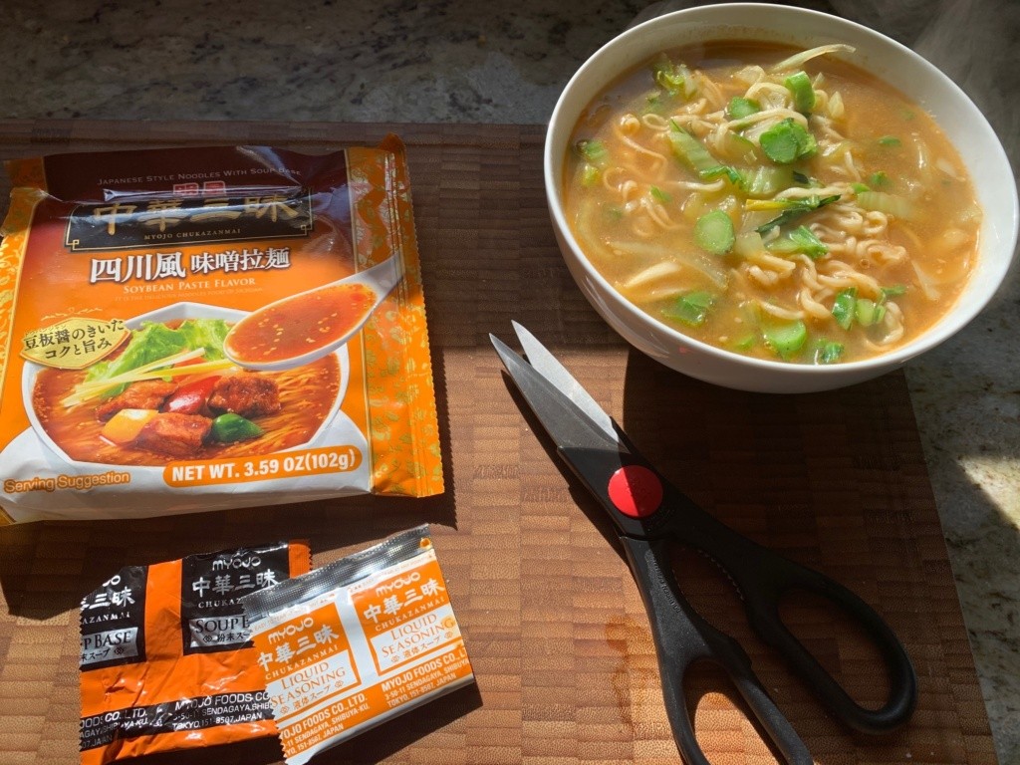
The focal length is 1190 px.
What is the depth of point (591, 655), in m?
0.438
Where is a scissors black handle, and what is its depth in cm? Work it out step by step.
Location: (756, 596)
Edges: (560, 452), (905, 718)
Size in pixels = sqrt((905 - 560)^2 + (718 - 452)^2) = 436 px
True size: about 16.0 cm
Depth = focal length * true size / size in pixels = 1190 * 16.0 / 436 = 43.7 cm
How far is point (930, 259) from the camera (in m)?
0.438
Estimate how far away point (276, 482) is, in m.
0.455
